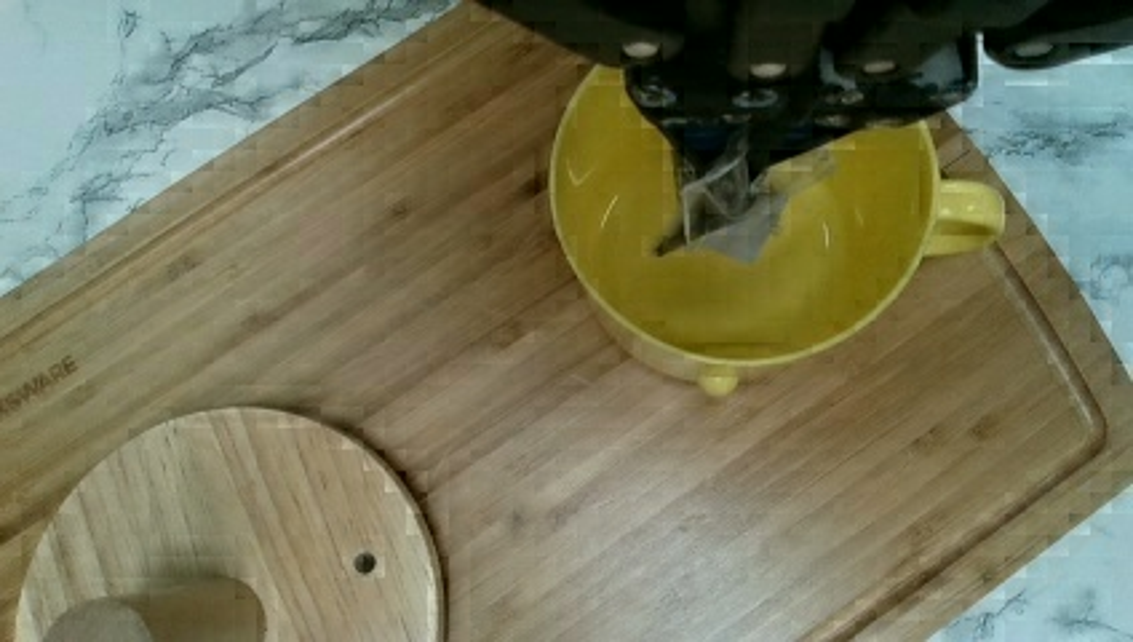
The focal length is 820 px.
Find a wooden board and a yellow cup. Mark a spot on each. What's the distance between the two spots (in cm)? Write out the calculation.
Wooden board: pixel (241, 496), depth ≈ 27.7 cm
Yellow cup: pixel (714, 316), depth ≈ 29.8 cm
Difference across the image ≈ 17.3 cm
Depth difference = 29.8 - 27.7 = 2.1 cm
Distance = √(difference across the image² + depth difference²) = √(17.3² + 2.1²) = 17.4 cm
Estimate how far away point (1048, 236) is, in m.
0.321
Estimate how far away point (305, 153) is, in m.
0.329
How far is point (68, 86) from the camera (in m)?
0.367
